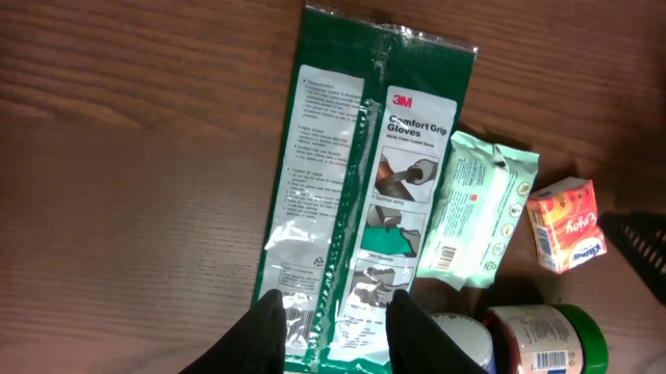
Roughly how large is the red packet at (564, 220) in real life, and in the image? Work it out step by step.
True span ≈ 7.6 cm
Edge pixels: (557, 183), (574, 265)
Span in the image = √((574 - 557)² + (265 - 183)²) = 84 px
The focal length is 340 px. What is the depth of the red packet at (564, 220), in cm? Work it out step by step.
Depth = focal length × true span / span in the image = 340 × 7.6 / 84 = 30.8 cm
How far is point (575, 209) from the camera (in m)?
0.293
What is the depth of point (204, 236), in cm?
27.8
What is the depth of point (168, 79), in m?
0.252
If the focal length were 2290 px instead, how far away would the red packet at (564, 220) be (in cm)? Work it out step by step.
Depth = focal length × true span / span in the image = 2290 × 7.6 / 84 = 207.2 cm
